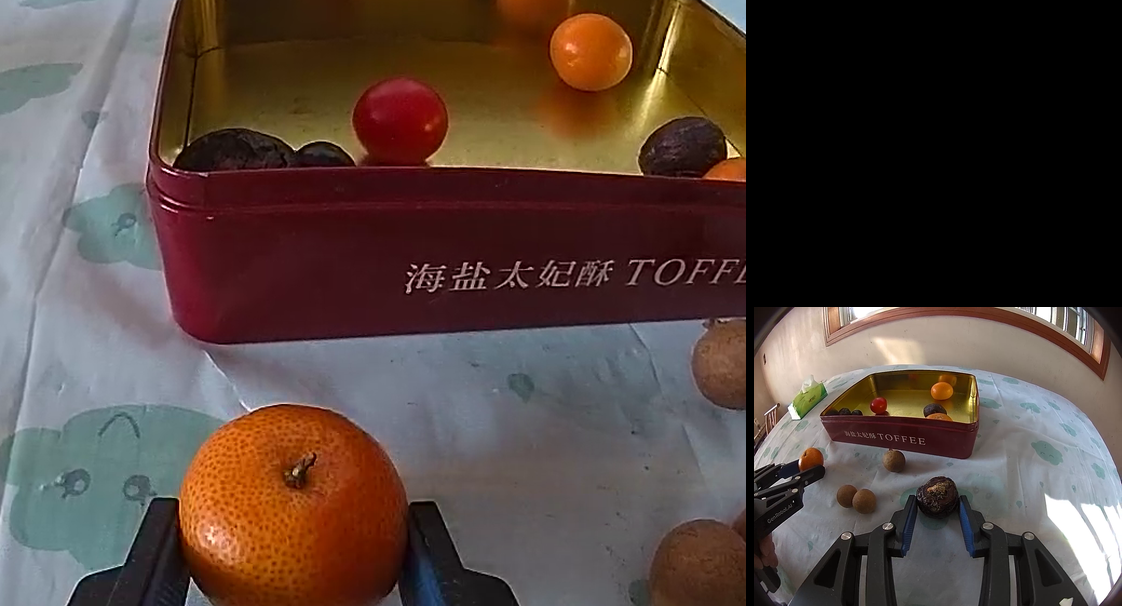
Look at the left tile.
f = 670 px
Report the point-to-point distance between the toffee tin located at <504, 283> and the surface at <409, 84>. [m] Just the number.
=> 0.086
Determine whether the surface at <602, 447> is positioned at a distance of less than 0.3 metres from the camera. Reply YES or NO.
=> YES
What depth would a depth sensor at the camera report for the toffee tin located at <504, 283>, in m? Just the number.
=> 0.165
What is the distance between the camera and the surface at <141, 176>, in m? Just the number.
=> 0.214
